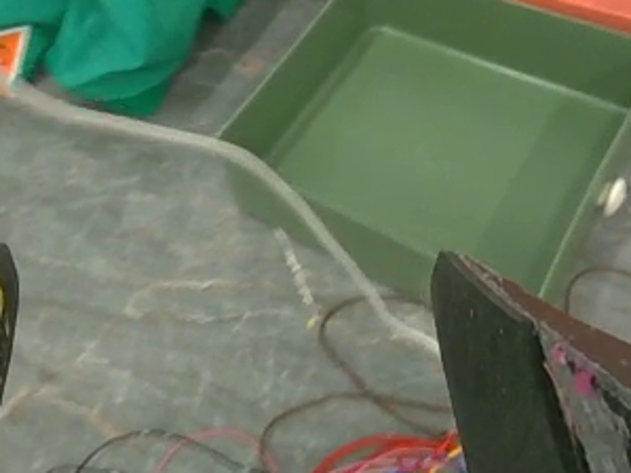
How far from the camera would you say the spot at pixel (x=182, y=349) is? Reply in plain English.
The depth is 46.8 cm.

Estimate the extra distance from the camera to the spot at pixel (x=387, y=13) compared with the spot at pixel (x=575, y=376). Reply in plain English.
The spot at pixel (x=387, y=13) is farther by 47.1 cm.

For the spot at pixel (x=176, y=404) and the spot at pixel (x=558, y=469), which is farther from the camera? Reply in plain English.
The spot at pixel (x=176, y=404) is further away.

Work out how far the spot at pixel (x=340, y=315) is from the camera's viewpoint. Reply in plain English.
Around 47.1 cm.

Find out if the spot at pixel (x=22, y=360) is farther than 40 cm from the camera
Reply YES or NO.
YES

